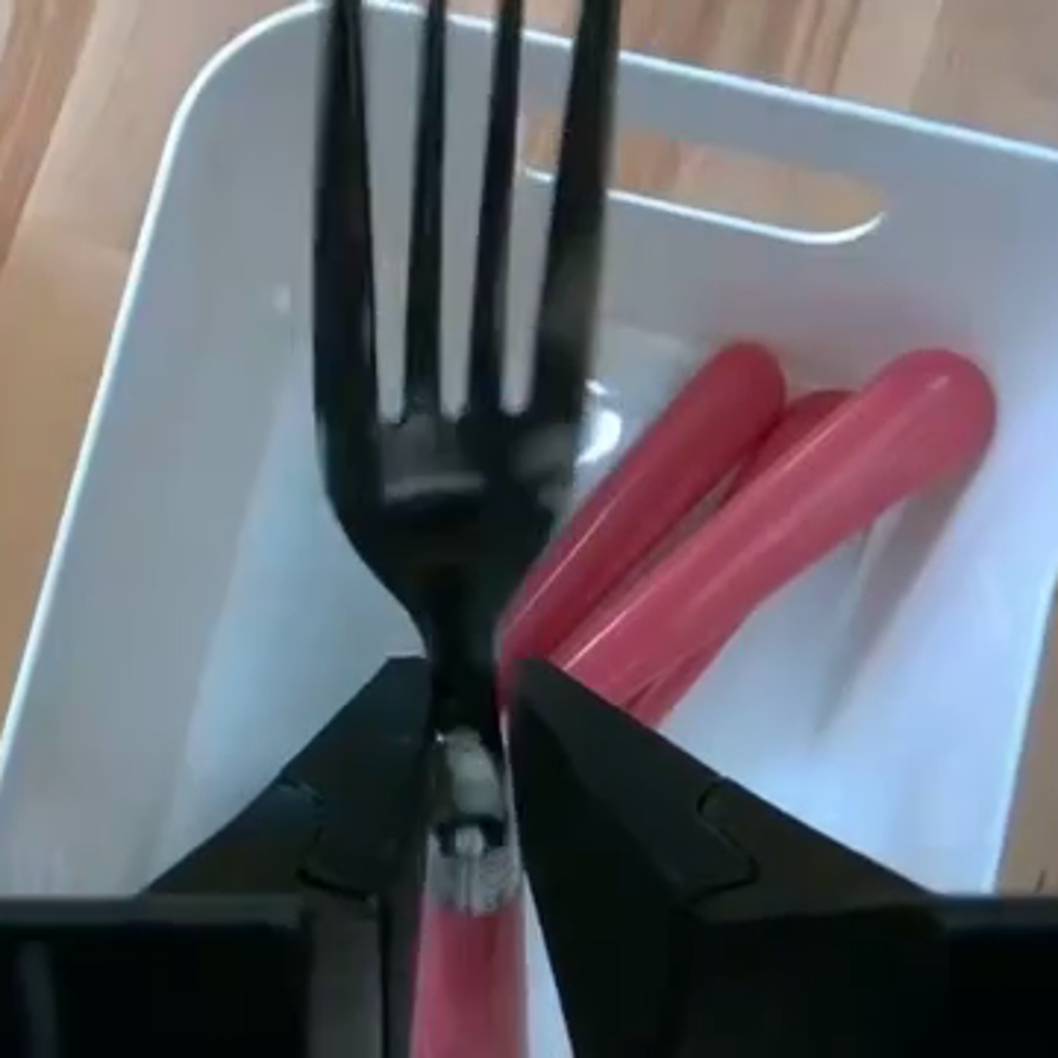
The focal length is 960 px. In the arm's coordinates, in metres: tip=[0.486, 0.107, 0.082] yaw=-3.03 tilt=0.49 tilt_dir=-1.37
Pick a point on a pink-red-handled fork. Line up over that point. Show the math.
Pink-red-handled fork: at (454, 442)
Where the gripper would land: (479, 703)
Error right in the picture ~ -0.003 m
Error up in the picture ~ 0.028 m
Picture right, in the arm's axes = (cos(yaw), sin(yaw)) = (cos(-3.03), sin(-3.03)) = (-0.994, -0.111)
Picture up, in the arm's axes = (-sin(yaw), cos(yaw)) = (0.111, -0.994)
Move = error right * picture right + error up * picture up = -0.003 * (-0.994, -0.111) + 0.028 * (0.111, -0.994) = (0.006, -0.027) m
Goal = tip + move = (0.486, 0.107) + (0.006, -0.027) = (0.492, 0.080) m
Distance to move = sqrt(0.006**2 + (-0.027)**2) = 0.028 m
Lined up before the move (within 0.02 m)? 0.028 >= 0.02, so no
